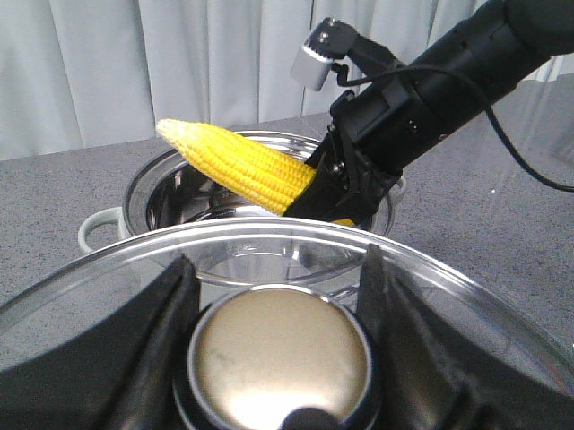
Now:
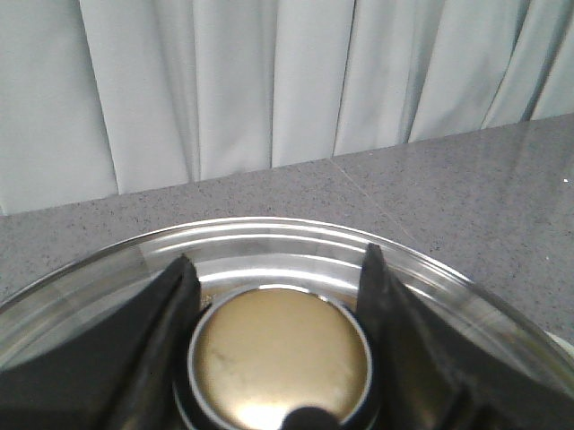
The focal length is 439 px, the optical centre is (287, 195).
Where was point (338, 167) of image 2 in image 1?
[305, 122]
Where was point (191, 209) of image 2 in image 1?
hidden
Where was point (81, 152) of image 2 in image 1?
[134, 107]
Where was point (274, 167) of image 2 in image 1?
[260, 121]
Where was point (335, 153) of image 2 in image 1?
[303, 113]
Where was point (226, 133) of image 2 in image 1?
[227, 97]
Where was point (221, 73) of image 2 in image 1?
[224, 55]
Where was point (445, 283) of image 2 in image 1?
moved
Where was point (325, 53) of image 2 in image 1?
[293, 42]
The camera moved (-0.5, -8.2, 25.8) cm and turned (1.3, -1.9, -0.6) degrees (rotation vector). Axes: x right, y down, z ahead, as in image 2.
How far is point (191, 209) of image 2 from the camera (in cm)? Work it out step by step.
Same point in image 1: hidden, so can't triangulate
Estimated depth ≈ 49.3 cm
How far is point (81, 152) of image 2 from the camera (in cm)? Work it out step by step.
Same point in image 1: (134, 107)
Lens distortion: small
Without the rotation = (134, 107) rotated by (-1.3, 1.9, 0.6) degrees = (152, 117)
Parallax in x = 152 − 81 = 71 px
Pixels from centre = 152 − 287 = -135 px
Depth = (focal length × move right − pixels from centre × move ahead) ÷ parallax = (439 × (-0.5) − (-135) × 25.8) ÷ 71 = (-219.5 − (-3483)) ÷ 71 = 3263.5 ÷ 71 = 46.0 cm
